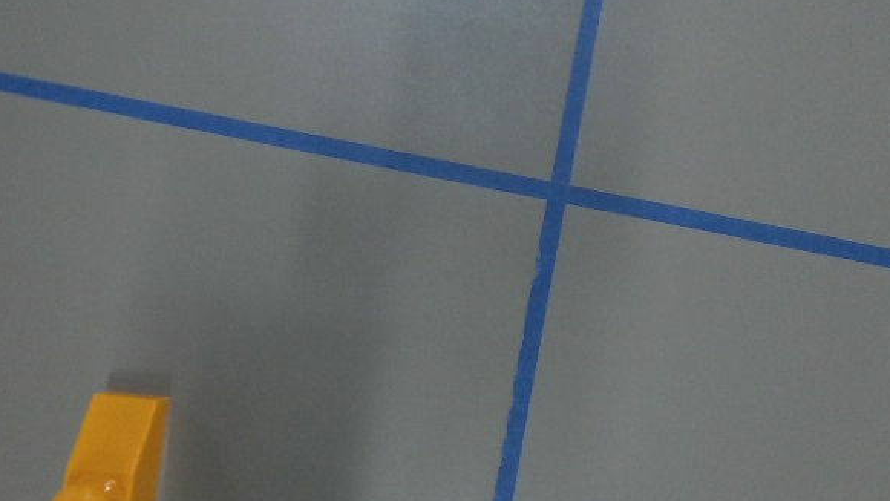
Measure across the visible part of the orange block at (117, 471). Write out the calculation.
Actual span ≈ 4.3 cm
Opposite edges: (67, 464), (158, 478)
Span in pixels = sqrt((158 - 67)^2 + (478 - 464)^2) = 92 px
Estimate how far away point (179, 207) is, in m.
0.364
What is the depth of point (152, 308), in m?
0.359
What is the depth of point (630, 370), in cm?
36.0
